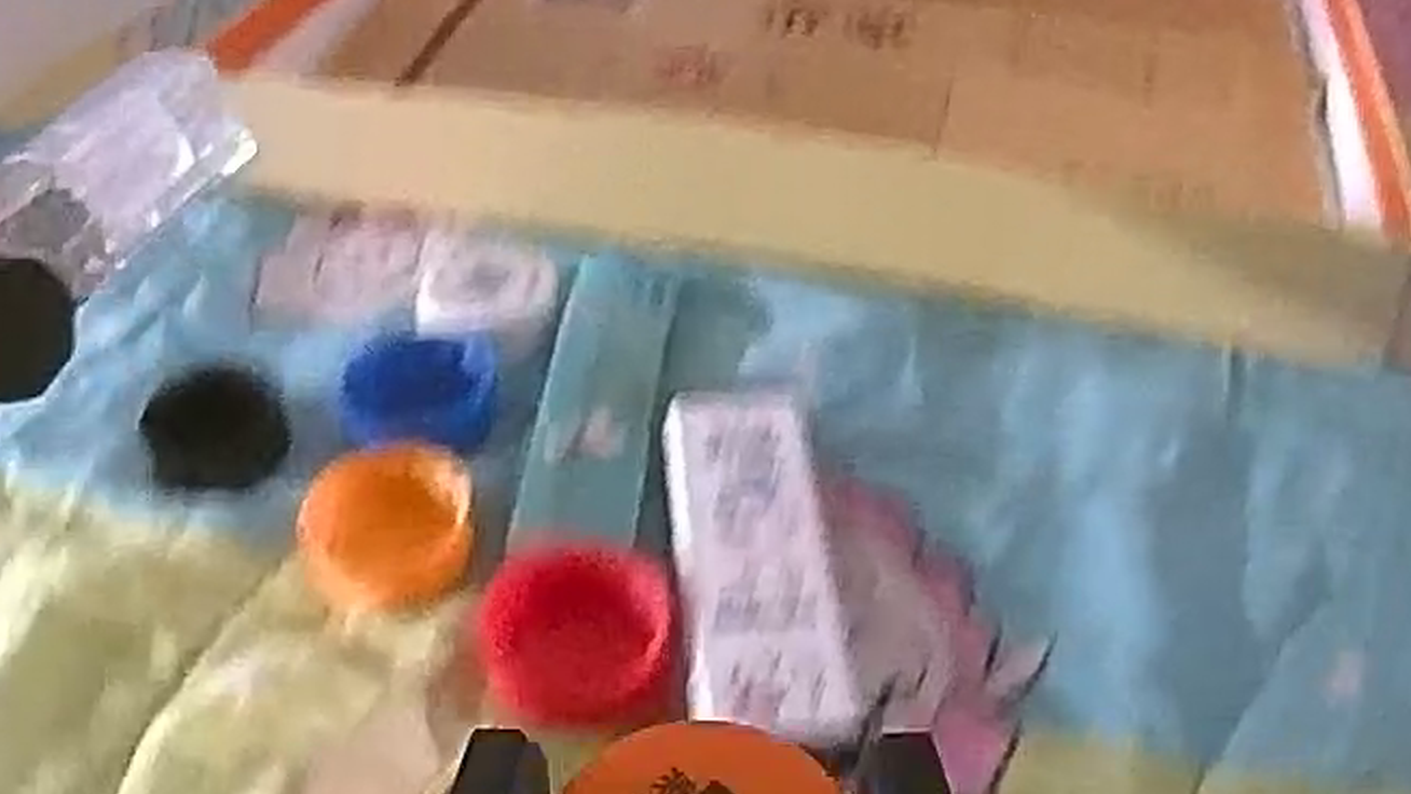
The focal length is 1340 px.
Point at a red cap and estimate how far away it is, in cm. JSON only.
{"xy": [581, 628], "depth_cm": 21.6}
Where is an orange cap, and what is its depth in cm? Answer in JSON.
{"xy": [387, 518], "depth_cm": 23.2}
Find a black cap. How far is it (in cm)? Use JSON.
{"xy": [218, 426], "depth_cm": 25.0}
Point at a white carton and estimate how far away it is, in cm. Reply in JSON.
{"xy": [758, 557], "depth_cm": 21.9}
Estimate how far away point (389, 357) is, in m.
0.262
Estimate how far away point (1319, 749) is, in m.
0.197
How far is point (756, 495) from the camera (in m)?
0.230
